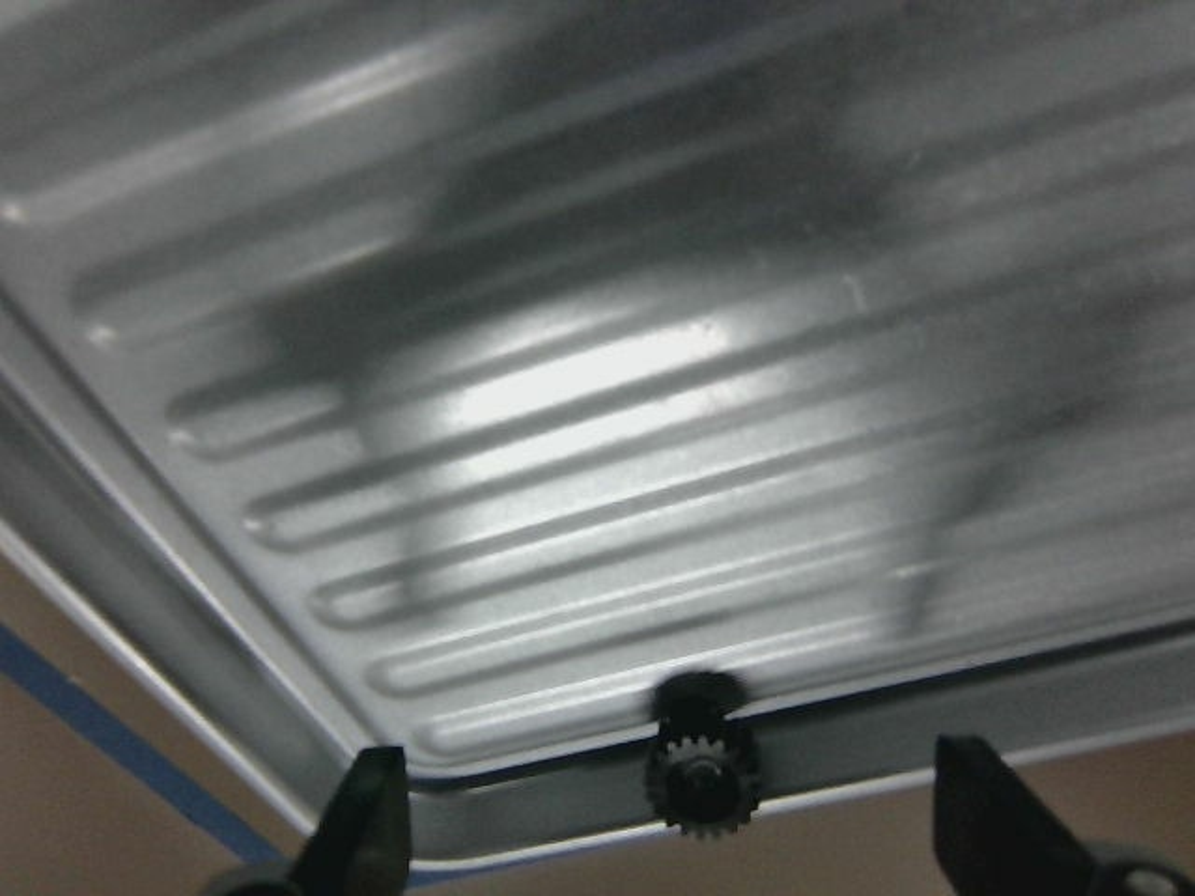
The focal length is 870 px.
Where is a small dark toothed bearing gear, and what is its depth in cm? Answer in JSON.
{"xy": [702, 764], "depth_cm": 15.6}
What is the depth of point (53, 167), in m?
0.103
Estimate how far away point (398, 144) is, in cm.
10.3
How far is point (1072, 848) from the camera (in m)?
0.110
